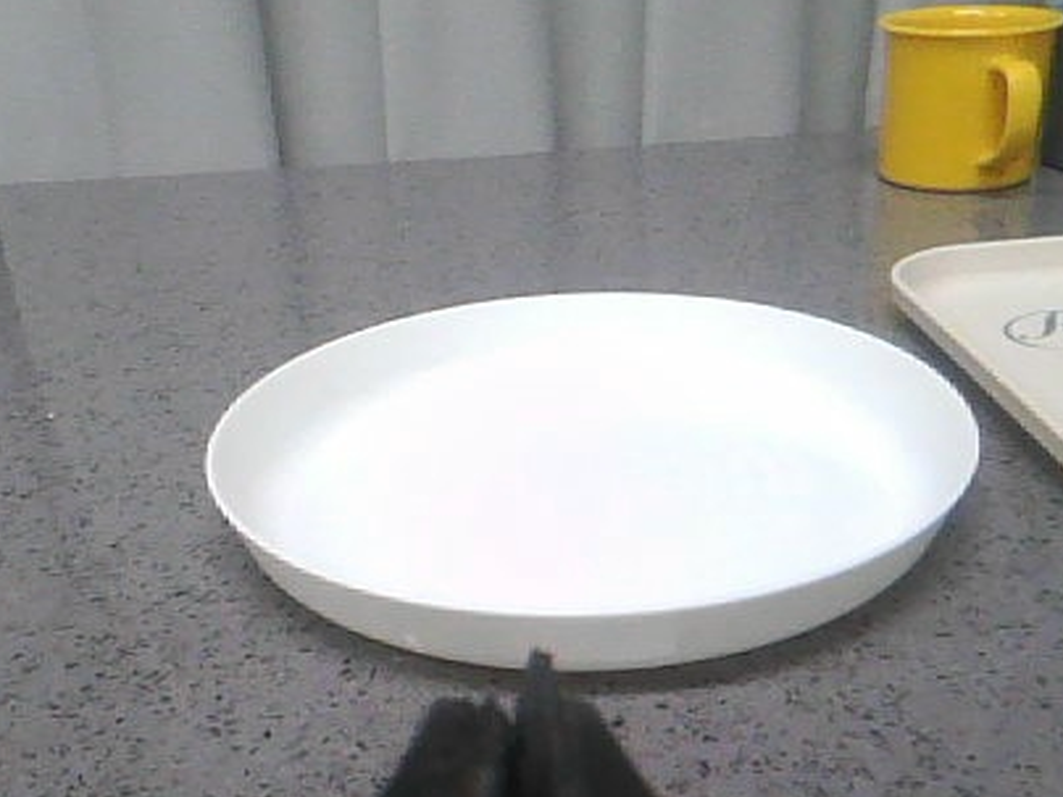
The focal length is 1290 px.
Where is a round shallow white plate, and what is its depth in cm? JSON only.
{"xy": [595, 466], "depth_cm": 33.7}
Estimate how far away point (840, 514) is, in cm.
30.7
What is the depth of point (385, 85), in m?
0.671
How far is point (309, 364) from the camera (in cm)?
36.6
